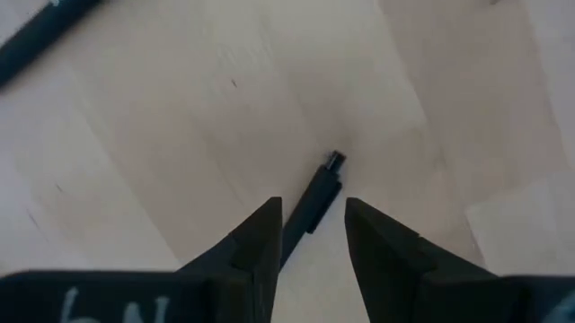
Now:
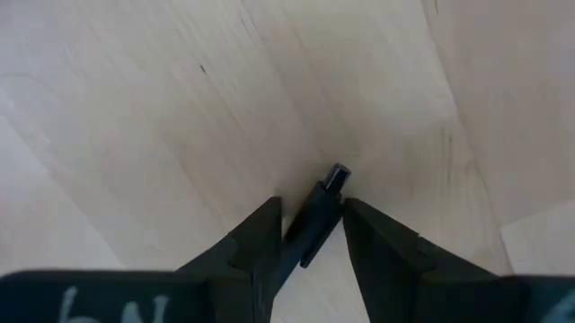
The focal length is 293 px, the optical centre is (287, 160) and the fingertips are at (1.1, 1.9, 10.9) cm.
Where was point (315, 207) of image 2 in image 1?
[318, 183]
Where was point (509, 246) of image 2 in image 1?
[473, 226]
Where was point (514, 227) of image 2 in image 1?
[476, 211]
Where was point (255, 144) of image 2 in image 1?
[272, 138]
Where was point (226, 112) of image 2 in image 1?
[251, 114]
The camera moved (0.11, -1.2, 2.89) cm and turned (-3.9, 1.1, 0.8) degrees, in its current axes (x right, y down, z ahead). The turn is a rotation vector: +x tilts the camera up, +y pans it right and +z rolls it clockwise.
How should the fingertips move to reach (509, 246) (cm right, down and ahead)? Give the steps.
Same point in image 1: (473, 226)
Lens distortion: small
With the camera's turn undone = (473, 226) rotated by (3.9, -1.1, -0.8) degrees = (464, 202)
Parallax in x = 464 - 509 = -45 px
Pixels from centre = 464 - 287 = 177 px
Depth = (focal length * move right - pixels from centre * move ahead) / parallax = (293 * 0.11 - 177 * 2.89) / (-45) = (32.23 - 511.53) / (-45) = -479.3 / (-45) = 10.7 cm
Right of the camera = (x - centre x) * depth / focal length = (509 - 287) * 10.7 / 293 = 8.1 cm
Down from the camera = (y - centre y) * depth / focal length = (246 - 160) * 10.7 / 293 = 3.1 cm
From the fingertips = (right, down, depth) - fingertips = (8.1, 3.1, 10.7) - (1.1, 1.9, 10.9) = (7.0, 1.2, -0.2) cm
Between the fingers? no
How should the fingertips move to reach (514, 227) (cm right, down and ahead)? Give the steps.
Same point in image 1: (476, 211)
Lens distortion: small
With the camera's turn undone = (476, 211) rotated by (3.9, -1.1, -0.8) degrees = (467, 188)
Parallax in x = 467 - 514 = -47 px
Pixels from centre = 467 - 287 = 180 px
Depth = (focal length * move right - pixels from centre * move ahead) / parallax = (293 * 0.11 - 180 * 2.89) / (-47) = (32.23 - 520.2) / (-47) = -487.97 / (-47) = 10.4 cm
Right of the camera = (x - centre x) * depth / focal length = (514 - 287) * 10.4 / 293 = 8.1 cm
Down from the camera = (y - centre y) * depth / focal length = (227 - 160) * 10.4 / 293 = 2.4 cm
From the fingertips = (right, down, depth) - fingertips = (8.1, 2.4, 10.4) - (1.1, 1.9, 10.9) = (7.0, 0.5, -0.5) cm
Between the fingers? no
